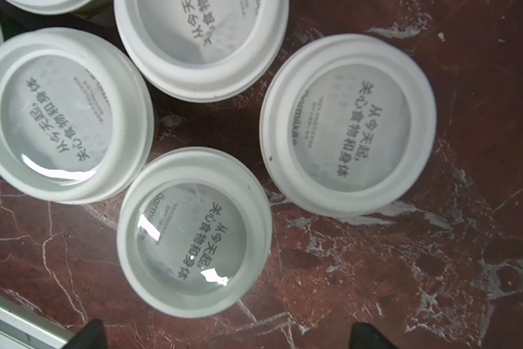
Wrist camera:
1. From this photo, how wide is the yogurt cup at (347, 126)?
1) 6.9 centimetres 2) 11.5 centimetres 3) 19.2 centimetres
1
2. How far back from the lens is the yogurt cup at (347, 126)?
1) 12.5 centimetres 2) 19.0 centimetres
1
